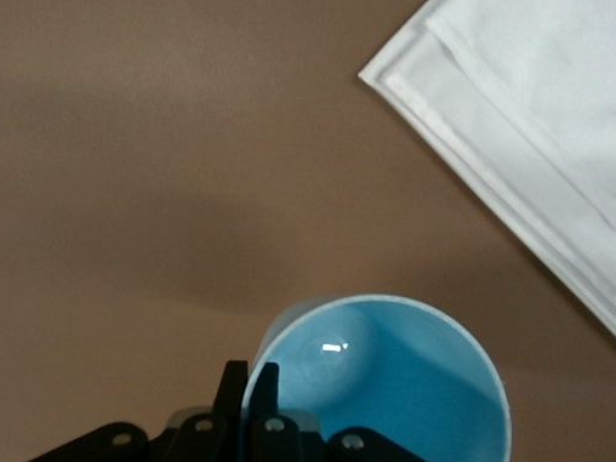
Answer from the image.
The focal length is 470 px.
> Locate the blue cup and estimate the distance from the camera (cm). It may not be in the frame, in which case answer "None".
(398, 394), 19 cm
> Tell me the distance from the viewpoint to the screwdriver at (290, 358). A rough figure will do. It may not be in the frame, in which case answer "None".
None
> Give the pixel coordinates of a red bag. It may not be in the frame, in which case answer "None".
None
